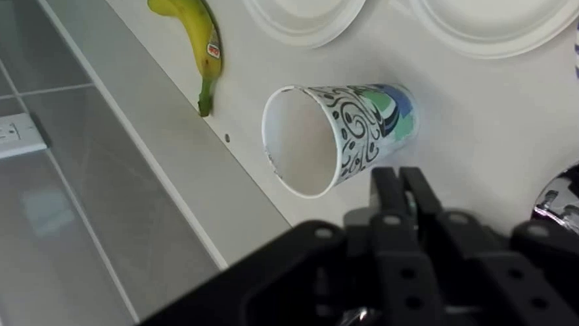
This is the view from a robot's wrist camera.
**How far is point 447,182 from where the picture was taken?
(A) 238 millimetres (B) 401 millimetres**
(B)

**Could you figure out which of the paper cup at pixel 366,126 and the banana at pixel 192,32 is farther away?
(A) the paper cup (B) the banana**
(B)

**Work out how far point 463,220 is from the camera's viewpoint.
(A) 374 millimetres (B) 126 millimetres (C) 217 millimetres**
(B)

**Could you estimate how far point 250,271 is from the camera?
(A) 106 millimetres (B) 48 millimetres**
(A)

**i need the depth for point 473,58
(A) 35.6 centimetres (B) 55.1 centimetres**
(A)

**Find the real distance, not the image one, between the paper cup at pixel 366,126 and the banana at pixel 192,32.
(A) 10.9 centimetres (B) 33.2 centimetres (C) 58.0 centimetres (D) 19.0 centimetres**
(B)

